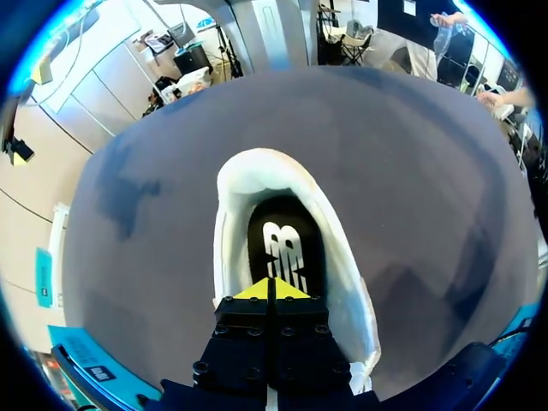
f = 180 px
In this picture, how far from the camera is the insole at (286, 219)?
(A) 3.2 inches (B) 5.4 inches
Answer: B
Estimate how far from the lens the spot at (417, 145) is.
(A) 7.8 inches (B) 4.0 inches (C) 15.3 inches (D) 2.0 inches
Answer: A
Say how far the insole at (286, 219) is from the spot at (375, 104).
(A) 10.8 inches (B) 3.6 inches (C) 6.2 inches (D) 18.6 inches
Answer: A
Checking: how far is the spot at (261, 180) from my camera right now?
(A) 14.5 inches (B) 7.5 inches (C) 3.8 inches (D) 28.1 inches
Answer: C
